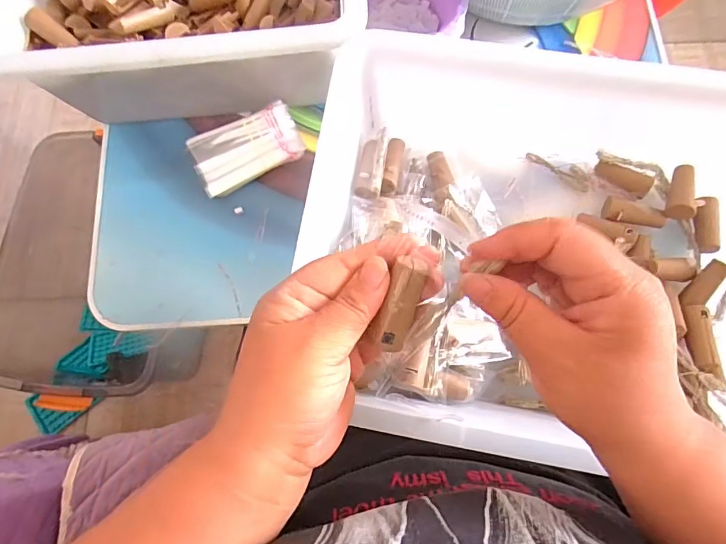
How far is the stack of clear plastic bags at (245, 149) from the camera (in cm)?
44.5
